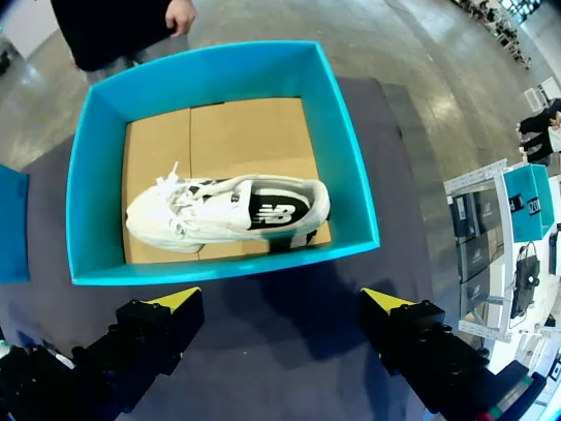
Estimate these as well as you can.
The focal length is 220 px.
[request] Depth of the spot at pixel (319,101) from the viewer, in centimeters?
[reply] Approximately 29.1 cm
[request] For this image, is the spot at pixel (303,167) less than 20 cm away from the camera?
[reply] No
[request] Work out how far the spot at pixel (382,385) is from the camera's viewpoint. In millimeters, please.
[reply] Approximately 310 mm
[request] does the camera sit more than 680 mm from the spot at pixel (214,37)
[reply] Yes
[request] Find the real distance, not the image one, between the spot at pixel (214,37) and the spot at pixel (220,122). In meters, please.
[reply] Approximately 1.664 m
